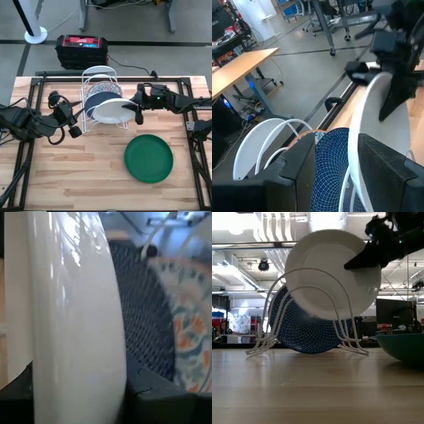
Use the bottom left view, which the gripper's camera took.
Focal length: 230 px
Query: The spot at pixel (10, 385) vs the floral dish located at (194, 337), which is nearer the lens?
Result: The spot at pixel (10, 385), by the look of it.
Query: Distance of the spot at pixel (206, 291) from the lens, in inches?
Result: 9.2 inches.
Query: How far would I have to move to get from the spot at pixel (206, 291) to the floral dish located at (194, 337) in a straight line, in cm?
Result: Just about 4.4 centimeters.
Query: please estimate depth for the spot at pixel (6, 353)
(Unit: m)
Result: That's 0.331 meters.
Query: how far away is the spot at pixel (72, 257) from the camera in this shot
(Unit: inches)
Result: The depth is 2.6 inches.
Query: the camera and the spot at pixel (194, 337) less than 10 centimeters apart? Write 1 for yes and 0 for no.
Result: 0
